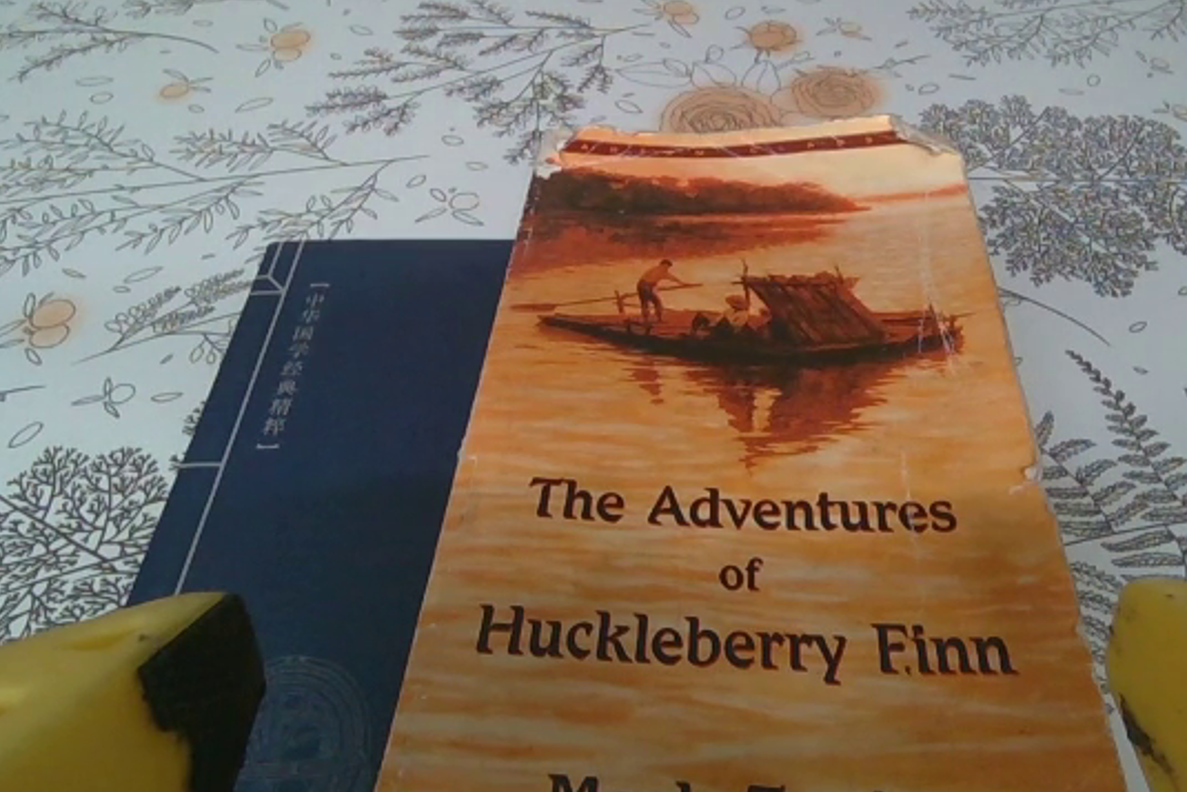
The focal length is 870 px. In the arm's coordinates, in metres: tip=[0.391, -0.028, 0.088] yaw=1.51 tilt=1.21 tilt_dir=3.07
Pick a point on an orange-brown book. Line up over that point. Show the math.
Orange-brown book: at (757, 522)
Spot straight below the gripper: (677, 755)
Gap right in the image ≈ 0.014 m
Gap up in the image ≈ 0.038 m
Image right, in the arm's axes = (cos(yaw), sin(yaw)) = (cos(1.51), sin(1.51)) = (0.061, 0.998)
Image up, in the arm's axes = (-sin(yaw), cos(yaw)) = (-0.998, 0.061)
Move = gap right × image right + gap up × image up = 0.014 × (0.061, 0.998) + 0.038 × (-0.998, 0.061) = (-0.037, 0.016) m
Goal = tip + move = (0.391, -0.028) + (-0.037, 0.016) = (0.354, -0.012) m
Distance to move = √((-0.037)² + 0.016²) = 0.040 m
Lined up before the move (within 0.02 m)? 0.040 ≥ 0.02, so no
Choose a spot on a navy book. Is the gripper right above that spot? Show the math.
Navy book: at (331, 431)
Spot straight below the gripper: (677, 755)
Gap right in the image ≈ -0.073 m
Gap up in the image ≈ 0.071 m
Image right, in the arm's axes = (cos(yaw), sin(yaw)) = (cos(1.51), sin(1.51)) = (0.061, 0.998)
Image up, in the arm's axes = (-sin(yaw), cos(yaw)) = (-0.998, 0.061)
Move = gap right × image right + gap up × image up = -0.073 × (0.061, 0.998) + 0.071 × (-0.998, 0.061) = (-0.075, -0.069) m
Goal = tip + move = (0.391, -0.028) + (-0.075, -0.069) = (0.316, -0.097) m
Distance to move = √((-0.075)² + (-0.069)²) = 0.102 m
Lined up (within 0.02 m)? 0.102 ≥ 0.02, so no
